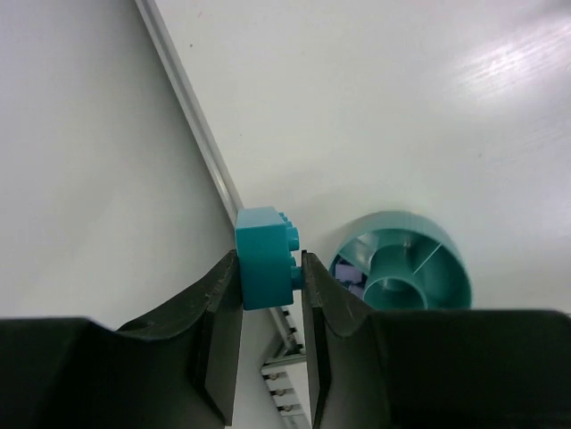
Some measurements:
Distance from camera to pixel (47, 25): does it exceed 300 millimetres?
Yep

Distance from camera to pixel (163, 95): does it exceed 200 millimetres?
Yep

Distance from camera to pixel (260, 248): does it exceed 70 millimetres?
Yep

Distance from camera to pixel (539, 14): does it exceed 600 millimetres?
Nope

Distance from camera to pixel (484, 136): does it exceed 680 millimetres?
Nope

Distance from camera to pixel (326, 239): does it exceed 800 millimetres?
Nope

